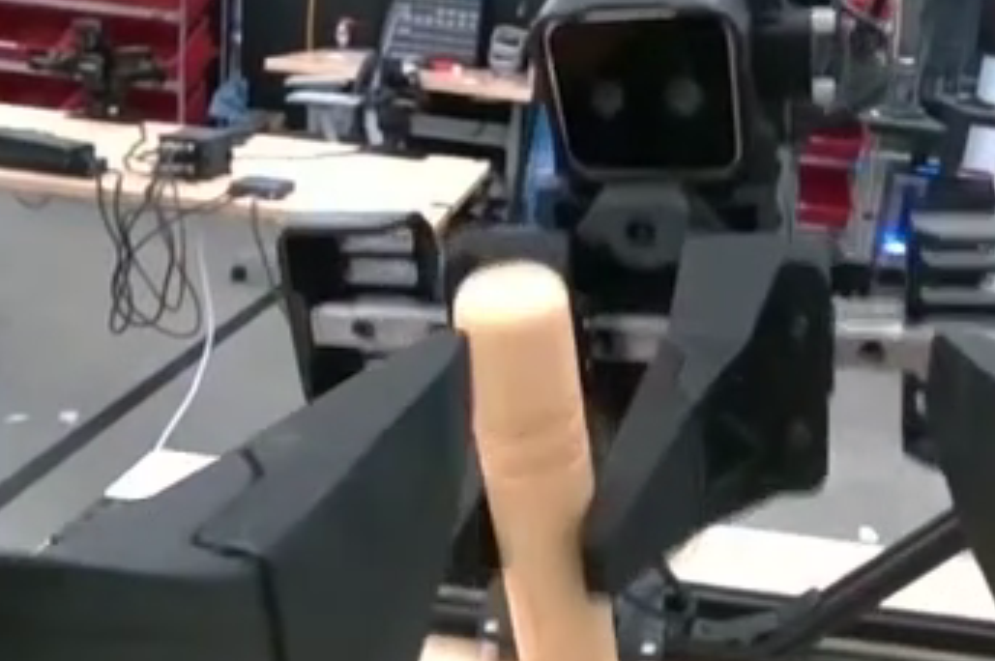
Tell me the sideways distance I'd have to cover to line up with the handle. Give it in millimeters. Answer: left 24 mm
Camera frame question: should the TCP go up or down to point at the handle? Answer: down
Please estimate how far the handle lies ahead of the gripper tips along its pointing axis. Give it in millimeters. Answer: approx. 21 mm
